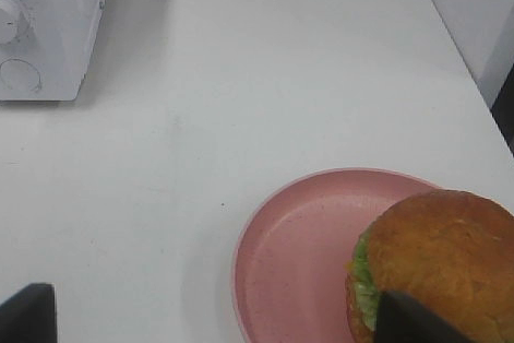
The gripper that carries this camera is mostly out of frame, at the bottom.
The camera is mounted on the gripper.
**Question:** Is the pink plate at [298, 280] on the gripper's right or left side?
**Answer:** Right.

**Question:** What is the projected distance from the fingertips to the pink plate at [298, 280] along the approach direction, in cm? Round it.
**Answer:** 24 cm.

